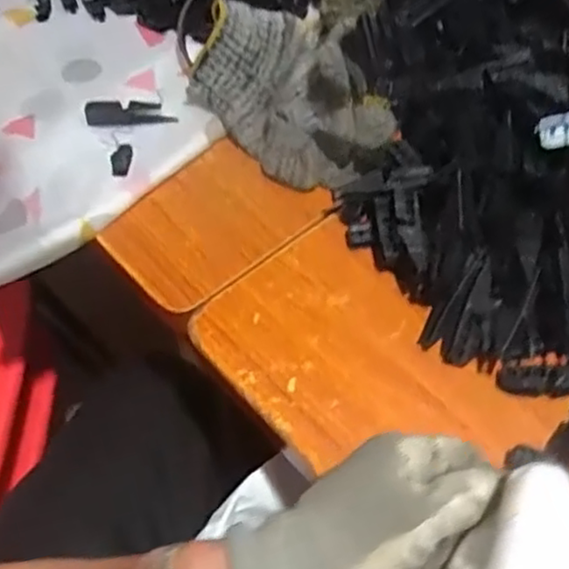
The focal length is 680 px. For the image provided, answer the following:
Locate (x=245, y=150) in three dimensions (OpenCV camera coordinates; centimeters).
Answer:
(-2.7, -9.7, 52.0)

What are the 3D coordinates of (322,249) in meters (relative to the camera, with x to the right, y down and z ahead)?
(0.027, -0.022, 0.478)

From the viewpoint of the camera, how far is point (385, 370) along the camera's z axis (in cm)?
42.2

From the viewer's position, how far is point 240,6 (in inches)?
20.42

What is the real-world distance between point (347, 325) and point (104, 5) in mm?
366

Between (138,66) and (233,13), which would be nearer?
(233,13)

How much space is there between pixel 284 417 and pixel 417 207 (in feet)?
0.540

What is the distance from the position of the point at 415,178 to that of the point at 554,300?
0.121 meters

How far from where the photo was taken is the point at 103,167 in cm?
51.9

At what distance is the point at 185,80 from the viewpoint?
1.803ft

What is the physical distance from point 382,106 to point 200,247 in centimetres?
16.9

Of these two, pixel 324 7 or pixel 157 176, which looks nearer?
pixel 157 176

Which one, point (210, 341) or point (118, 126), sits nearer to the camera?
point (210, 341)

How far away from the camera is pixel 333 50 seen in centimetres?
51.4

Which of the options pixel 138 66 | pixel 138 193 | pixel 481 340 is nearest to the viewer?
pixel 481 340

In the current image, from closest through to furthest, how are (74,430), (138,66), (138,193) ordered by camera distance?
(138,193) < (138,66) < (74,430)

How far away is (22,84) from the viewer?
56.0 cm

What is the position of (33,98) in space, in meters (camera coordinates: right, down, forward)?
(-0.189, -0.138, 0.551)

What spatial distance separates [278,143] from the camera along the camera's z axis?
496 mm

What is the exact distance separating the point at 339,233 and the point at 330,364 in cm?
10.2

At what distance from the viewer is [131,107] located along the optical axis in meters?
0.540

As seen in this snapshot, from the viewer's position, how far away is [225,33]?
0.511 m

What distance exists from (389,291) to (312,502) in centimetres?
19.8
